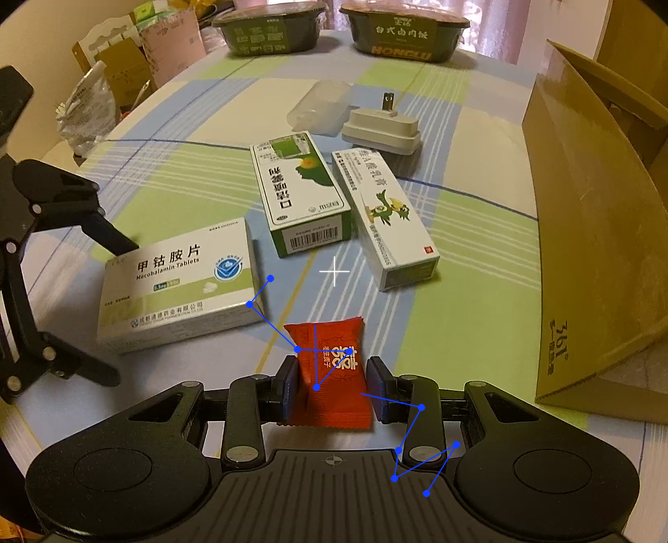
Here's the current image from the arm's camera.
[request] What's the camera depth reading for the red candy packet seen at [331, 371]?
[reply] Depth: 13.7 cm.
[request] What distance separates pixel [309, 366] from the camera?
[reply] 13.8 cm from the camera.
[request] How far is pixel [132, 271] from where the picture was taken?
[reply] Its depth is about 19.4 cm.
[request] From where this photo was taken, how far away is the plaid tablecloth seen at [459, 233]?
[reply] Depth: 22.6 cm.
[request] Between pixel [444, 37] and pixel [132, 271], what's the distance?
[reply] The distance is about 51.0 cm.
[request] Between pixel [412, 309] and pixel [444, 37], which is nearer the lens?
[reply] pixel [412, 309]
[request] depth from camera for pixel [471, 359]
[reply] It's roughly 17.8 cm from the lens.
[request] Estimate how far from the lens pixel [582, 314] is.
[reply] The camera is 13.0 cm from pixel [582, 314].
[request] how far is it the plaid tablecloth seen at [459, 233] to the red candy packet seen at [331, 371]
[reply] Looks like 15.5 cm.
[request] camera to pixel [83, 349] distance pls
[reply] It's 19.0 cm away.
